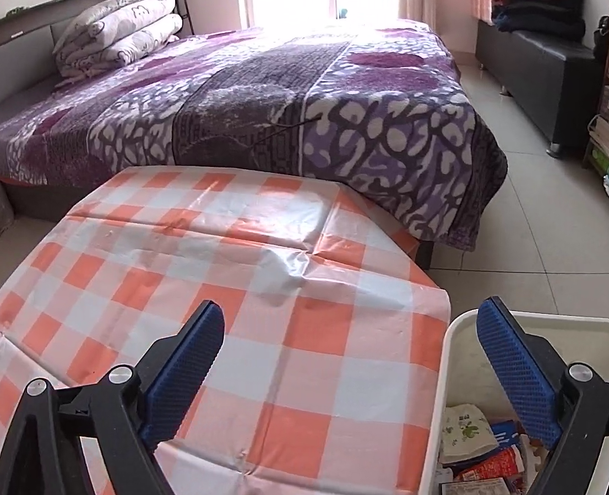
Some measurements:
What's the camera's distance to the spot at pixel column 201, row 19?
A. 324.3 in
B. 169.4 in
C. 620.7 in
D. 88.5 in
D. 88.5 in

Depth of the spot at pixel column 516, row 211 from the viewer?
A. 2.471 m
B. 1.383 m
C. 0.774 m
C. 0.774 m

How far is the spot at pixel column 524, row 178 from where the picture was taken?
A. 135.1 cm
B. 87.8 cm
B. 87.8 cm

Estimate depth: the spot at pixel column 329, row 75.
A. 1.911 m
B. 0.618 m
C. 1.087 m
B. 0.618 m

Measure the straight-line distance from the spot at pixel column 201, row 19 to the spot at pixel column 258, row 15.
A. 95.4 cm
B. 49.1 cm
B. 49.1 cm

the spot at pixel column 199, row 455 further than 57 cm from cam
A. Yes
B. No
B. No

